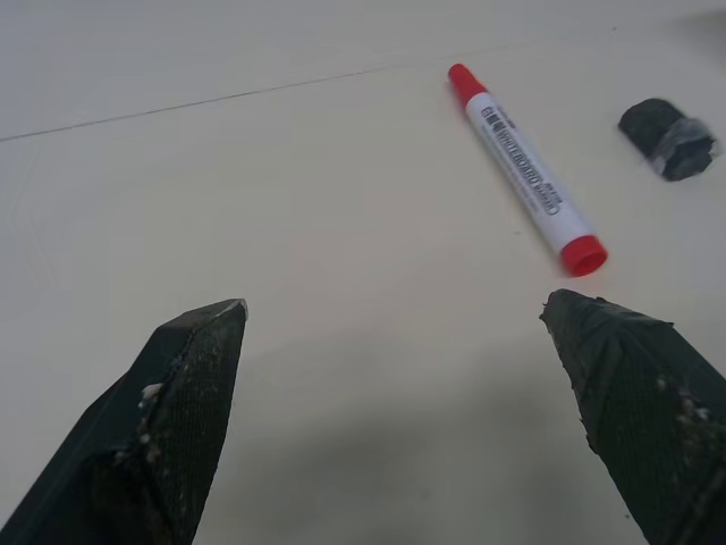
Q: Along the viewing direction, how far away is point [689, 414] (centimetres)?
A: 6.0
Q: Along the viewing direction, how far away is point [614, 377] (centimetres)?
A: 7.6
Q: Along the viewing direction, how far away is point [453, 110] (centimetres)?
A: 22.0
